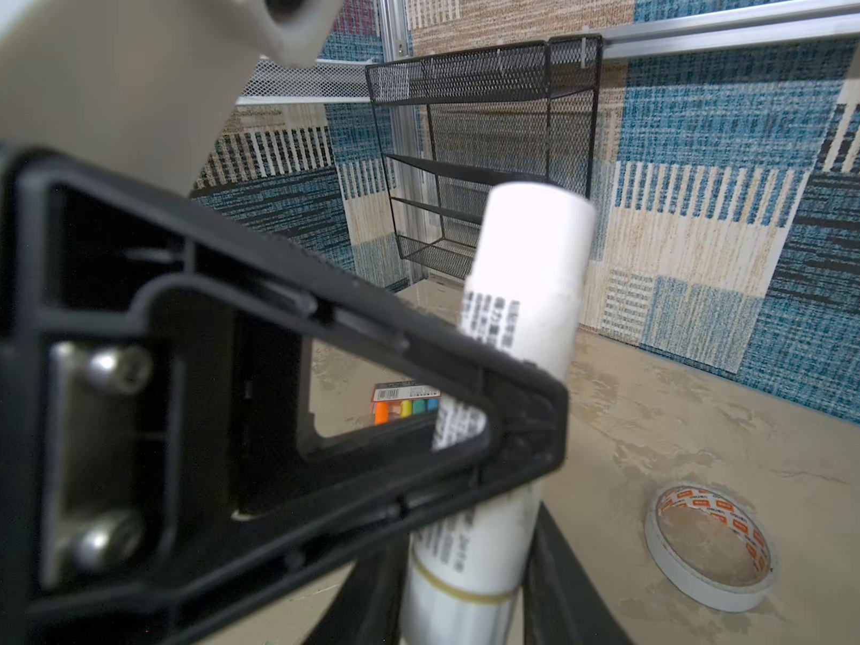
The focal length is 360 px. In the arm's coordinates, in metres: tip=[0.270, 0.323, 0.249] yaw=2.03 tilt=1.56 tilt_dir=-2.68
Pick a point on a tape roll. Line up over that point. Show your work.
Tape roll: pixel (721, 596)
Going straight down, the gripper lands at: (462, 525)
Error right in the picture: about 0.183 m
Error up in the picture: about 0.088 m (as if seen from straight overhead; perspective puts the point's pixel below the landing spot)
Picture right, in the arm's axes = (cos(yaw), sin(yaw)) = (cos(2.03), sin(2.03)) = (-0.443, 0.896)
Picture up, in the arm's axes = (-sin(yaw), cos(yaw)) = (-0.896, -0.443)
Move = error right * picture right + error up * picture up = 0.183 * (-0.443, 0.896) + 0.088 * (-0.896, -0.443) = (-0.160, 0.125) m
Goal = tip + move = (0.270, 0.323) + (-0.160, 0.125) = (0.110, 0.448) m
Length of the move = sqrt((-0.160)^2 + 0.125^2) = 0.203 m
Lined up already (within 0.02 m)? 0.203 >= 0.02, so no
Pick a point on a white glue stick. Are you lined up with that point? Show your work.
White glue stick: pixel (523, 283)
Going straight down, the gripper lands at: (462, 525)
Error right in the picture: about 0.014 m
Error up in the picture: about 0.000 m
Picture right, in the arm's axes = (cos(yaw), sin(yaw)) = (cos(2.03), sin(2.03)) = (-0.443, 0.896)
Picture up, in the arm's axes = (-sin(yaw), cos(yaw)) = (-0.896, -0.443)
Move = error right * picture right + error up * picture up = 0.014 * (-0.443, 0.896) + 0.000 * (-0.896, -0.443) = (-0.006, 0.013) m
Goal = tip + move = (0.270, 0.323) + (-0.006, 0.013) = (0.264, 0.336) m
Length of the move = sqrt((-0.006)^2 + 0.013^2) = 0.014 m
Lined up (within 0.02 m)? 0.014 < 0.02, so yes
